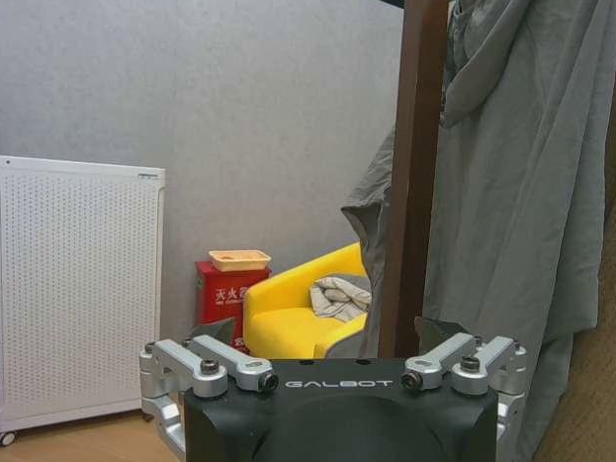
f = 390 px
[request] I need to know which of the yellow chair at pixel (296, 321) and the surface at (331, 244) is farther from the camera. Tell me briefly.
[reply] the surface at (331, 244)
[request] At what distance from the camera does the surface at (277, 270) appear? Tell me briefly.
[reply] About 2.26 metres from the camera.
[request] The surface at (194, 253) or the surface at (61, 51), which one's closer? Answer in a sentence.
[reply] The surface at (61, 51) sits closer.
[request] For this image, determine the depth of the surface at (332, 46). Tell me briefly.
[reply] Looks like 2.24 metres.
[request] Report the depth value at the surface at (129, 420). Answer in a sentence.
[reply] The surface at (129, 420) sits about 1.66 metres away.
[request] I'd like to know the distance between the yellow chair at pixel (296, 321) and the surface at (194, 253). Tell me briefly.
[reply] Somewhere around 0.66 metres.
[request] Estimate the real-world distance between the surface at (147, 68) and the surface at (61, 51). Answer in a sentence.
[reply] The distance is about 0.34 metres.
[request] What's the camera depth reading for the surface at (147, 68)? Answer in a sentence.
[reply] The camera is 1.81 metres from the surface at (147, 68).
